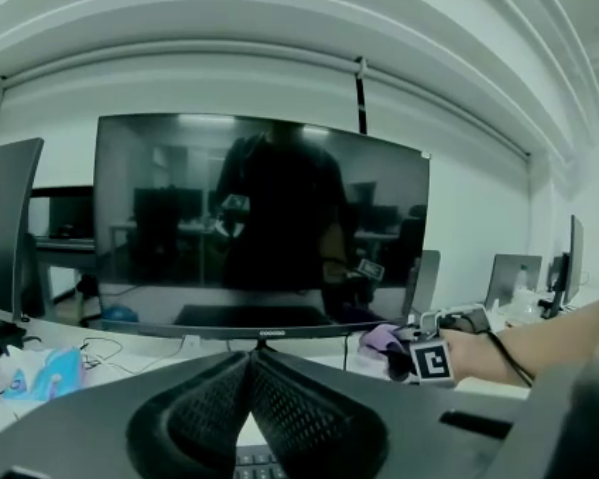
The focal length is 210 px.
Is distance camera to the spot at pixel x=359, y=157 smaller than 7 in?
no
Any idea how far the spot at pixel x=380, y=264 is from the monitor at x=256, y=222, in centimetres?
25.9 cm
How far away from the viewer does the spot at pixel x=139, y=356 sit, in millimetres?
358 mm
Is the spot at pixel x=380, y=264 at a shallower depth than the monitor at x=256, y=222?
no
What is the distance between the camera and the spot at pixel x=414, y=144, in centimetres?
99.3 cm
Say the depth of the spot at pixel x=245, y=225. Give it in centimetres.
33.3 cm
